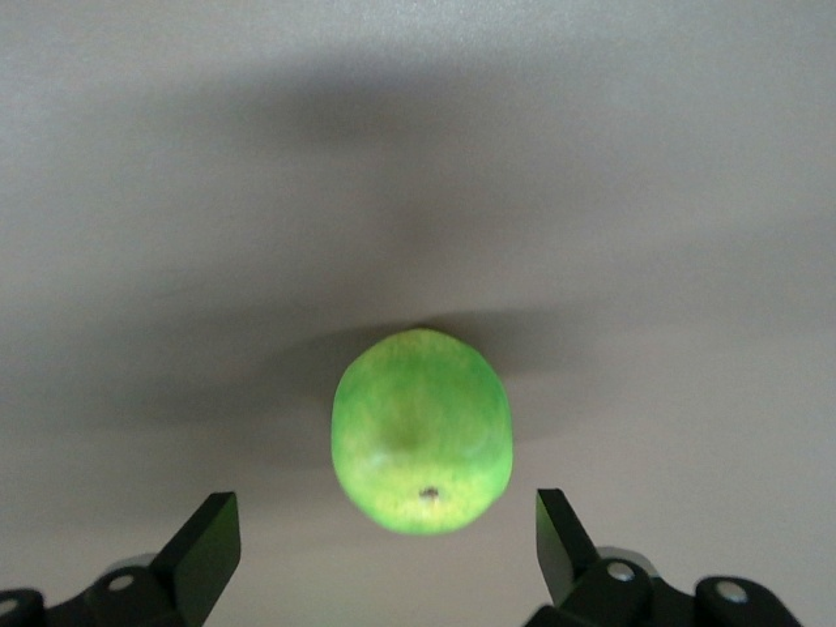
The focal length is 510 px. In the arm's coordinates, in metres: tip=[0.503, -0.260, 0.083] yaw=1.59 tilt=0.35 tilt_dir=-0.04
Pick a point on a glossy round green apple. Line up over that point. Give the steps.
Glossy round green apple: pixel (421, 433)
Spot straight below the gripper: (392, 440)
Error right in the picture ≈ 0.010 m
Error up in the picture ≈ 0.002 m
Picture right, in the arm's axes = (cos(yaw), sin(yaw)) = (cos(1.59), sin(1.59)) = (-0.019, 1.000)
Picture up, in the arm's axes = (-sin(yaw), cos(yaw)) = (-1.000, -0.019)
Move = error right × picture right + error up × picture up = 0.010 × (-0.019, 1.000) + 0.002 × (-1.000, -0.019) = (-0.002, 0.010) m
New position = tip + move = (0.503, -0.260) + (-0.002, 0.010) = (0.501, -0.250) m
Distance to move = √((-0.002)² + 0.010²) = 0.010 m
Lined up before the move (within 0.02 m)? 0.010 < 0.02, so yes
